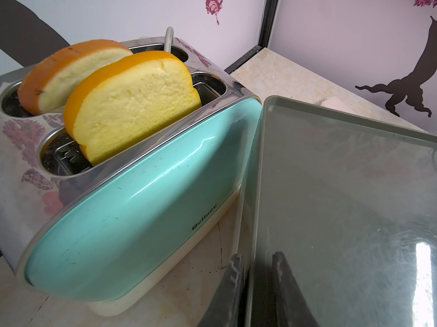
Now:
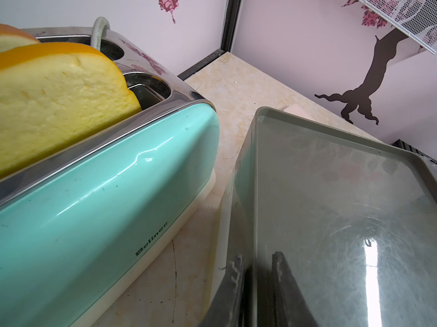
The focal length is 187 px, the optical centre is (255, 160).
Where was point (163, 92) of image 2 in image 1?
[218, 88]
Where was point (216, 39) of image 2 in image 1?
[254, 36]
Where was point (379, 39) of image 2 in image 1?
[435, 19]
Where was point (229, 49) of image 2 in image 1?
[266, 45]
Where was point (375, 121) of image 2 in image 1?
[427, 113]
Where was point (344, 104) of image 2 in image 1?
[390, 95]
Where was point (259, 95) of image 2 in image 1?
[296, 88]
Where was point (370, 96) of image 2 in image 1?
[422, 85]
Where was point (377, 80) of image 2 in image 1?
[431, 66]
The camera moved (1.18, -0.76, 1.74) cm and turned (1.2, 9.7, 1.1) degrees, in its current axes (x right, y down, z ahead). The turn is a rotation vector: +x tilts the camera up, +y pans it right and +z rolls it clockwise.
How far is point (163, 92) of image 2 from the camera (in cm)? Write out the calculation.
Match in image 1: (218, 88)
Lens distortion: small
With the camera's turn undone = (218, 88) rotated by (-1.2, -9.7, -1.1) degrees = (183, 90)
Parallax in x = 183 - 163 = 20 px
Pixels from centre = 183 - 255 = -72 px
Depth = (focal length * move right - pixels from centre * move ahead) / parallax = (187 * 1.18 - (-72) * 1.74) / 20 = (220.66 - (-125.28)) / 20 = 345.94 / 20 = 17.3 cm
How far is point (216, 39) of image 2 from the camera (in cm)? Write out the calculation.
Match in image 1: (254, 36)
Lens distortion: small, but non-square pixels can throw off triangulation
Depth by eye ~ 63.9 cm
